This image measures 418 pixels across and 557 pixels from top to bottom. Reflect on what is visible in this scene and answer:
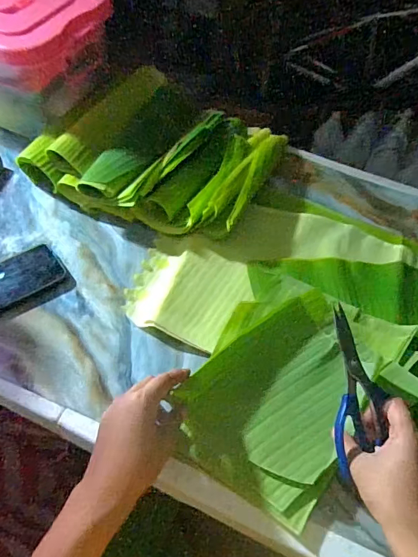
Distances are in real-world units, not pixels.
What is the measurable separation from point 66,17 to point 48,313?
443mm

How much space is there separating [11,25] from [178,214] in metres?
0.373

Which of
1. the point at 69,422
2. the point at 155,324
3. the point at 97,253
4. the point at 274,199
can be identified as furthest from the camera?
the point at 274,199

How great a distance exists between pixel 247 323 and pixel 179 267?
127 mm

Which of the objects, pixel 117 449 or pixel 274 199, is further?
pixel 274 199

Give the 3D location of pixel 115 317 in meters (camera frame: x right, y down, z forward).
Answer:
(-0.122, 0.050, 0.549)

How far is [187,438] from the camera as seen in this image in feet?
1.490

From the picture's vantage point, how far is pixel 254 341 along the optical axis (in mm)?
512

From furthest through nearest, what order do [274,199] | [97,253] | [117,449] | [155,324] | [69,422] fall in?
[274,199] > [97,253] > [155,324] > [69,422] > [117,449]

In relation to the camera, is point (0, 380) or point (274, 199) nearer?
point (0, 380)

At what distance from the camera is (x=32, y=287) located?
558mm

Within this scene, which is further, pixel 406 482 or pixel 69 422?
pixel 69 422

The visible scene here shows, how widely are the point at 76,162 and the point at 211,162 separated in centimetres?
20.5

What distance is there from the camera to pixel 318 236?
64.9 cm

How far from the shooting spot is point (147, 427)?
0.382m

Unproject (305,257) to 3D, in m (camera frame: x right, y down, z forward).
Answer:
(0.142, -0.031, 0.624)

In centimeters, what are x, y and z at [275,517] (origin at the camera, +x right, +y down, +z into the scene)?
(6.5, 23.3, 41.2)

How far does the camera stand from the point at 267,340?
51.6 cm

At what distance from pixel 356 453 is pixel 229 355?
0.549ft

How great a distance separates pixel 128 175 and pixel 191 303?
0.728 feet

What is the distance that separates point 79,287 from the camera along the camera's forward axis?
0.573 m

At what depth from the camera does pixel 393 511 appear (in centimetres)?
36.4

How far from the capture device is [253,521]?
1.370ft
